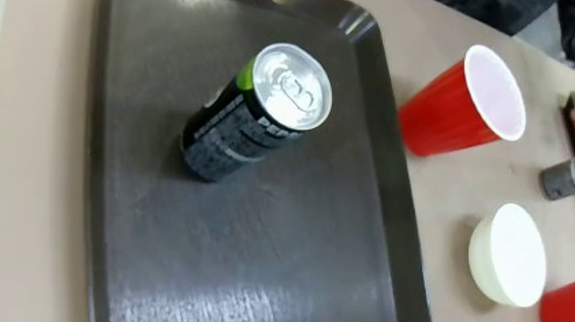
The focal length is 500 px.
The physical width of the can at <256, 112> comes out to 4.7 cm.
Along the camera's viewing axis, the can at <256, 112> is 26.5 cm out.
